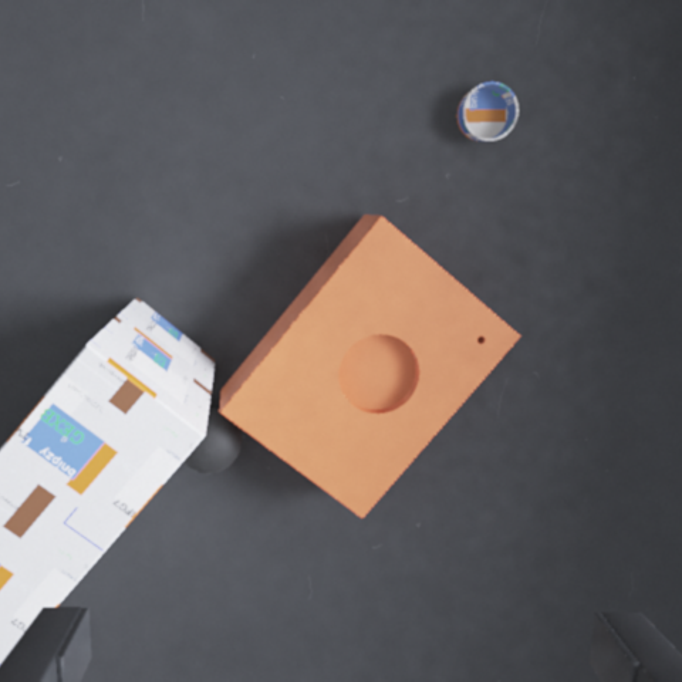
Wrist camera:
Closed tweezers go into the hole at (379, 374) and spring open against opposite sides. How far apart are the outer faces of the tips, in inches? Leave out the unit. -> 1.8
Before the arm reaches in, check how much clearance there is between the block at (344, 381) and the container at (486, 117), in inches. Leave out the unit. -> 2.9
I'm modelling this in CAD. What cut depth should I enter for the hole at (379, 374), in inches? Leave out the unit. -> 0.3
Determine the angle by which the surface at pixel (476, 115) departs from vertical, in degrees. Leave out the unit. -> 90
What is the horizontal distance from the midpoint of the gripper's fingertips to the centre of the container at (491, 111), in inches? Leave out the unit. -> 7.5
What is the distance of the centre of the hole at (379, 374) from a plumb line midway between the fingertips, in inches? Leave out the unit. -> 2.3
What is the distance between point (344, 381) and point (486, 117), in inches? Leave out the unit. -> 7.0
